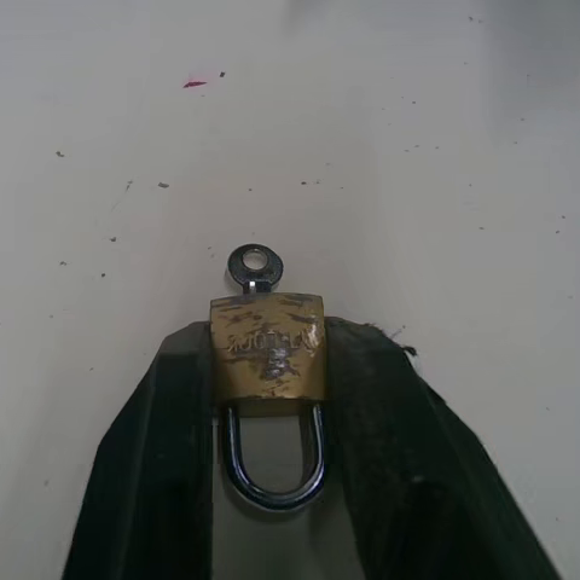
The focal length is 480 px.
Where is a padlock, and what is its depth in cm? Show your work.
Pixel: (268, 337)
Opposite edges: (268, 248), (268, 509)
Size in the image = 509 - 248 = 261 px
Actual size ≈ 5.3 cm
Depth = focal length × actual size / size in the image = 480 × 5.3 / 261 = 9.7 cm
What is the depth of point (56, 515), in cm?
8.5
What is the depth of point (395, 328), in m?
0.10
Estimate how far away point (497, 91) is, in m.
0.14
